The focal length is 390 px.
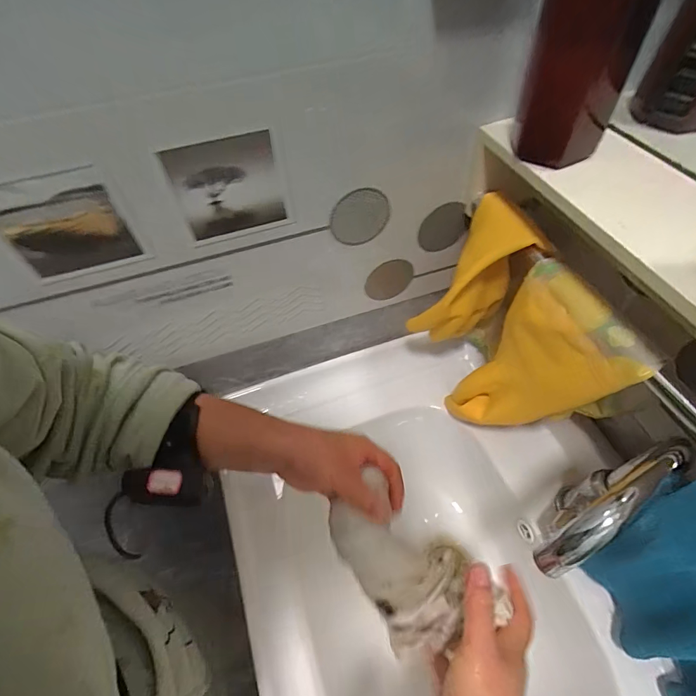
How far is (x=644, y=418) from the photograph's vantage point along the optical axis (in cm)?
46.9

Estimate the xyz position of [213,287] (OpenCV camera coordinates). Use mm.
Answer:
(-150, -67, 439)

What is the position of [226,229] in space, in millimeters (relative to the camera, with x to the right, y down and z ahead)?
(-120, -117, 391)

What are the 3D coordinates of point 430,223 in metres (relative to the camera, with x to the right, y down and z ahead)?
(0.102, -0.154, 0.487)

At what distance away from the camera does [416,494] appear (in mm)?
603

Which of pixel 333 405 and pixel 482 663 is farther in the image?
pixel 333 405

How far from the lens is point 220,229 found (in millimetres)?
388

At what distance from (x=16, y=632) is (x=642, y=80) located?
616mm

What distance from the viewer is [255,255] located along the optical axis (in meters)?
0.428

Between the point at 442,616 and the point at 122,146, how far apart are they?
0.431 m

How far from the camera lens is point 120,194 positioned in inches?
12.85

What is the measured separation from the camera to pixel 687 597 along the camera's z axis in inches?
12.86

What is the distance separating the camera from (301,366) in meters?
0.608

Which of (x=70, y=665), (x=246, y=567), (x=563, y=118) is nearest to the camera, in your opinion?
(x=70, y=665)

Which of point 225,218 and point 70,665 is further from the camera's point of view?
point 225,218

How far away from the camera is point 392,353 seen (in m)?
0.640

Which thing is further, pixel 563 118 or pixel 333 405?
pixel 333 405

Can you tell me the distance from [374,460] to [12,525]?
0.892 ft

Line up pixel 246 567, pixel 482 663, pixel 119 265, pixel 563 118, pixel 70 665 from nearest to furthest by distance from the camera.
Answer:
pixel 70 665, pixel 482 663, pixel 563 118, pixel 119 265, pixel 246 567

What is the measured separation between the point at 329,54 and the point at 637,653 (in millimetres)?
623

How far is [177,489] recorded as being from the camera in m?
0.339

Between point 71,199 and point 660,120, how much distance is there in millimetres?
521

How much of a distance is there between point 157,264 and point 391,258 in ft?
0.897
